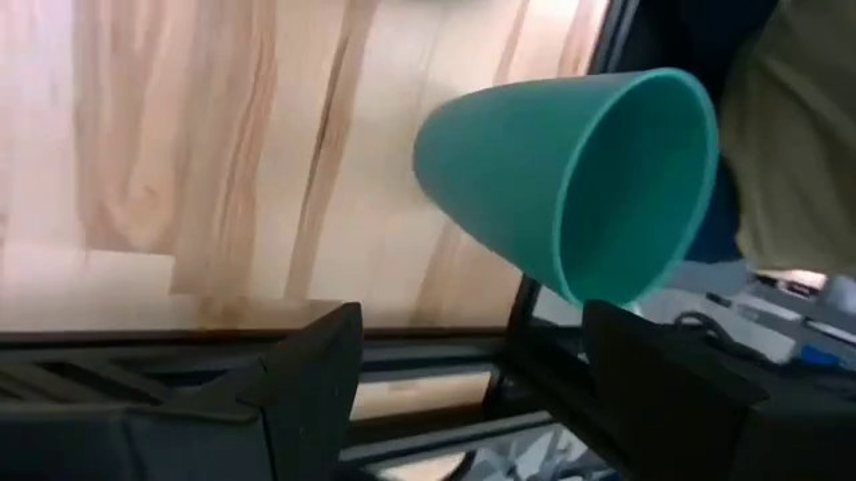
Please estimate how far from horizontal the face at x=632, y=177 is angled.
69 deg.
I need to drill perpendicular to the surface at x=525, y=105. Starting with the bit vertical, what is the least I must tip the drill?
85 deg.
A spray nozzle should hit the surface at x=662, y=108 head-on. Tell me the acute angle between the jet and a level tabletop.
10 deg.
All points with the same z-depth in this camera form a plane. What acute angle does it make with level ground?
38 deg.
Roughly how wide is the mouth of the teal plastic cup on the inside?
7.6 centimetres.
